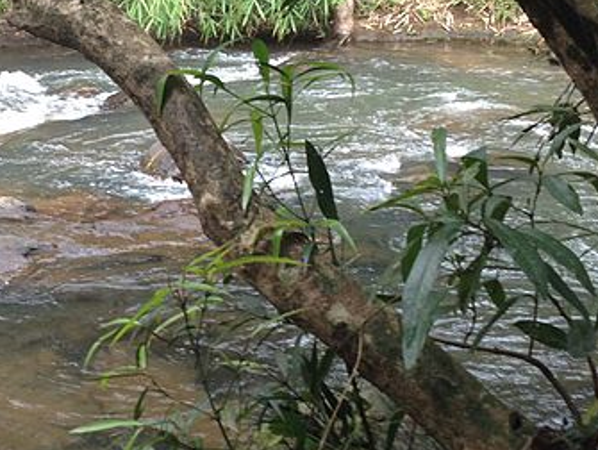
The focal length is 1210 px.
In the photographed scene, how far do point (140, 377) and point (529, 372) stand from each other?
1.51 meters

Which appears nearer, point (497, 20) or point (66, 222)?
point (66, 222)

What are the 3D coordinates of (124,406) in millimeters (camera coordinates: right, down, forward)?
(-643, 669, 4427)

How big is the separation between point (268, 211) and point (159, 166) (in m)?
6.33

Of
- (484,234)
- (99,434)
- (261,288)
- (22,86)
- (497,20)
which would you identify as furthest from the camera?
(497,20)

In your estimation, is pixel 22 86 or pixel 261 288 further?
pixel 22 86

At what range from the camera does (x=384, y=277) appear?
1.66 m

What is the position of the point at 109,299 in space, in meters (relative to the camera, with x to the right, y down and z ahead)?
(-0.88, 0.35, 5.61)

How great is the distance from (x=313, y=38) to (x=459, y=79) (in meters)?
2.58

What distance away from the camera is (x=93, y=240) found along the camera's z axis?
21.6 feet

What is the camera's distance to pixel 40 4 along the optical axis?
2.05 m

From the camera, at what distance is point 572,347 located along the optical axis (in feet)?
5.32

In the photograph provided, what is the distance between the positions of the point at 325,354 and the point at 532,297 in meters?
0.36

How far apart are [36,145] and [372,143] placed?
2.52 metres

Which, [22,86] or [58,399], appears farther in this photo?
[22,86]

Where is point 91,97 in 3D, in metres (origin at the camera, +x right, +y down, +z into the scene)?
(-1.86, -1.15, 10.77)

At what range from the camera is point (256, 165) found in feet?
5.81

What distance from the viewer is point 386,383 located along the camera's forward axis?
171 centimetres

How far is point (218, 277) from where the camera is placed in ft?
6.35

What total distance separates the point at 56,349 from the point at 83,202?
8.44ft

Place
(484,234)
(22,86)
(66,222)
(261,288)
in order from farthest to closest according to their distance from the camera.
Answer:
1. (22,86)
2. (66,222)
3. (261,288)
4. (484,234)

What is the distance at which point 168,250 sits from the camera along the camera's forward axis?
6.40 meters

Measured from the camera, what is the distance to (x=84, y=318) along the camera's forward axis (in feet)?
17.5
